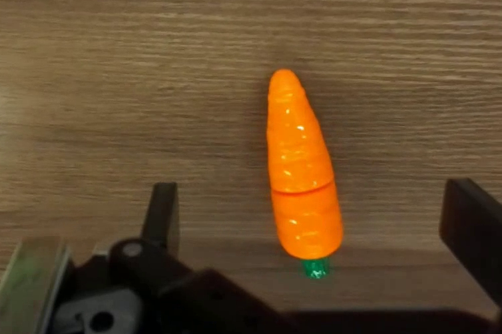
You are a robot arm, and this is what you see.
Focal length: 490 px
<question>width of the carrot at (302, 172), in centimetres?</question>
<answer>3.2cm</answer>
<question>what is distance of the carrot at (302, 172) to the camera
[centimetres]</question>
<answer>24.0cm</answer>
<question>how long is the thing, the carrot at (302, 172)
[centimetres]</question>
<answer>9.9cm</answer>
